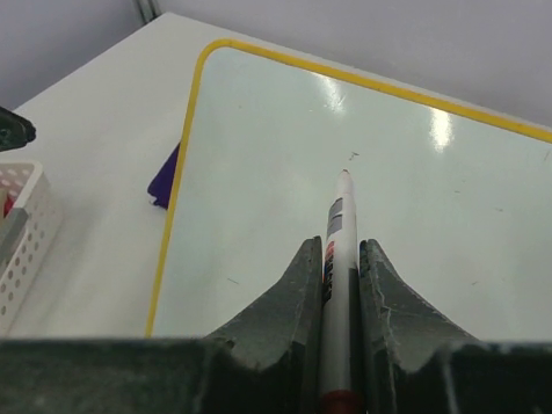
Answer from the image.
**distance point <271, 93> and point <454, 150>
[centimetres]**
I get 13.1 cm.

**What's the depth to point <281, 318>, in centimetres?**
I'd say 8.8 cm.

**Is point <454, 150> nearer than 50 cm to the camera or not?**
Yes

